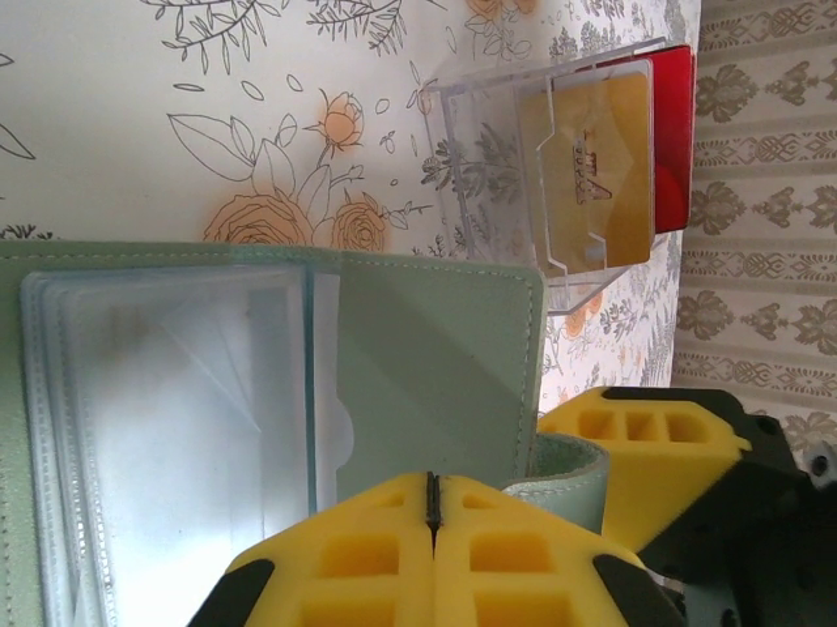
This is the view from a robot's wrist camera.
**Looking through the wrist camera, on which side of the gripper would you find the red card at (x=675, y=131): right or left?**
right

**Suppose the planner mirrors the frame horizontally. Which side, left or right, holds the red card at (x=675, y=131)?**
left

